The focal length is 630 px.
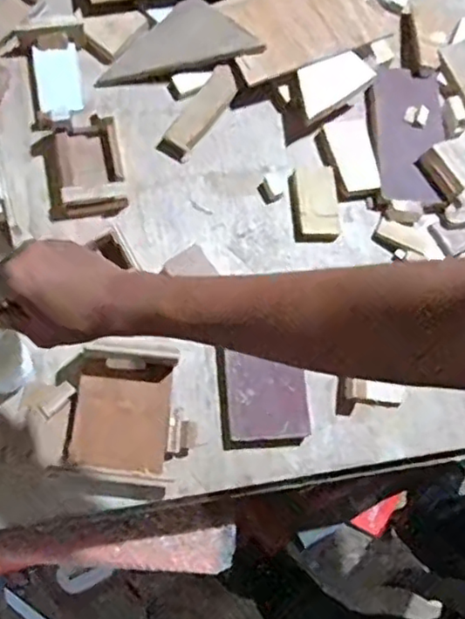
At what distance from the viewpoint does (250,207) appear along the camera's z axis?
798mm

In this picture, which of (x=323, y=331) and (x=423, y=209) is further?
(x=423, y=209)

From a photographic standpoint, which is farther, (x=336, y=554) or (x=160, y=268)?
(x=336, y=554)

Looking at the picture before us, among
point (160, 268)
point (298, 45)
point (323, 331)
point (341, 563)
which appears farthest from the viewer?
point (341, 563)

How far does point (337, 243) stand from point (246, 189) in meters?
0.13

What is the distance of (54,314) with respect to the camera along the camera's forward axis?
492mm

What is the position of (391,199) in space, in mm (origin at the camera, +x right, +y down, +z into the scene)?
(197, -136, 805)

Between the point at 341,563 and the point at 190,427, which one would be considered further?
the point at 341,563

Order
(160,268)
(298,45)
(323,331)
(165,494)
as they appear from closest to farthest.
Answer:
1. (323,331)
2. (165,494)
3. (160,268)
4. (298,45)

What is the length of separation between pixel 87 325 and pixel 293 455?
13.10 inches

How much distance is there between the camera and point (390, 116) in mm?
851

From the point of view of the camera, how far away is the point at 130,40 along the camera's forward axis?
0.83 meters

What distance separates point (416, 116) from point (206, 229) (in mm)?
321

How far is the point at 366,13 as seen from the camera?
2.781ft

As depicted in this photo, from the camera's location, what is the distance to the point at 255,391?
69.7 centimetres

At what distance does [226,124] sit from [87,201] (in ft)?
0.71

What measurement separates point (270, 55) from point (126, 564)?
2.143ft

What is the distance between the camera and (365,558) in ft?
4.53

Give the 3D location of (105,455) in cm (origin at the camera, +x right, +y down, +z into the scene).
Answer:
(-13.5, 15.5, 65.1)

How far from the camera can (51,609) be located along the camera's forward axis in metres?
1.26

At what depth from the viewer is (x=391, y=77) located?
0.86 metres

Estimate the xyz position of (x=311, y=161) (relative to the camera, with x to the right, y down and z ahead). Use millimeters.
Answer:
(100, -186, 821)

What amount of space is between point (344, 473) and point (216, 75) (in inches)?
20.55
